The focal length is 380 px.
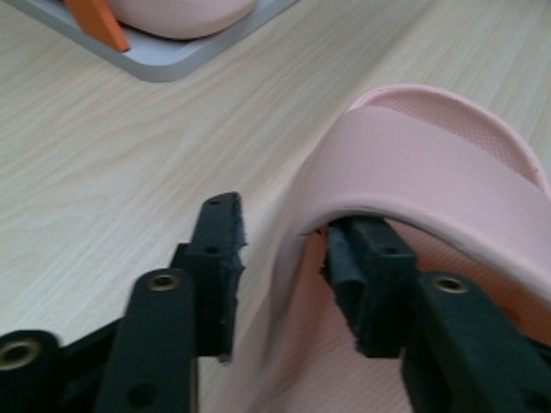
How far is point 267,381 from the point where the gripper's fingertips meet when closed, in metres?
0.048

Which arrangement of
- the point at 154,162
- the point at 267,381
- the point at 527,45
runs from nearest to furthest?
the point at 267,381, the point at 154,162, the point at 527,45

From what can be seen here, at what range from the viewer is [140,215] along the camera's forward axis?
168 mm

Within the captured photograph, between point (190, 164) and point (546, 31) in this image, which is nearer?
point (190, 164)

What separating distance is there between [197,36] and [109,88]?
0.204 ft

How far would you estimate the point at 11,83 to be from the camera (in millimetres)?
212

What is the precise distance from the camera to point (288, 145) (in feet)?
0.671

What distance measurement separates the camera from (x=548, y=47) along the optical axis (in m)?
0.293

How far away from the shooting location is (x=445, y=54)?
0.274m

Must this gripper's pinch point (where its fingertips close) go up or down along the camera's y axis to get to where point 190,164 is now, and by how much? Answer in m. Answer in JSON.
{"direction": "up", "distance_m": 0.029}

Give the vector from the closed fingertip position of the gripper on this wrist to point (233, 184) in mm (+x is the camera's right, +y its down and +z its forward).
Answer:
(-23, -18, 71)

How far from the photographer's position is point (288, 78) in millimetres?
240

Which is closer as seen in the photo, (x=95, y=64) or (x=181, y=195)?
(x=181, y=195)

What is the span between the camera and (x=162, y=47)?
0.749 ft

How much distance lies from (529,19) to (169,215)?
33.4 centimetres

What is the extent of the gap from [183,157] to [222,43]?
0.100 metres

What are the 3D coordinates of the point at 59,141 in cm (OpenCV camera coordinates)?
(-11.4, -3.4, 18.9)

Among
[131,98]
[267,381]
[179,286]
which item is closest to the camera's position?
[179,286]

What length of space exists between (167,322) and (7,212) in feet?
0.484

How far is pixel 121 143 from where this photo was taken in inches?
7.61

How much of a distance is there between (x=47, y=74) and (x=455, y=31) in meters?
0.293

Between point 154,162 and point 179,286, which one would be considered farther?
point 154,162

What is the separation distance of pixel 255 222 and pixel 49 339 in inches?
4.69

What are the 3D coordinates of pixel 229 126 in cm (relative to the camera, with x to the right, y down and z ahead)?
(-2.6, -4.5, 20.9)

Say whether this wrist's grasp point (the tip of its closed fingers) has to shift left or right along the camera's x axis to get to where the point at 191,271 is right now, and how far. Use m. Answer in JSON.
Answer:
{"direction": "left", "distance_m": 0.019}

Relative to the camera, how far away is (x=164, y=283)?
0.231 feet

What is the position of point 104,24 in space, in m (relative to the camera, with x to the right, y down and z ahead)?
(-0.100, -0.106, 0.211)
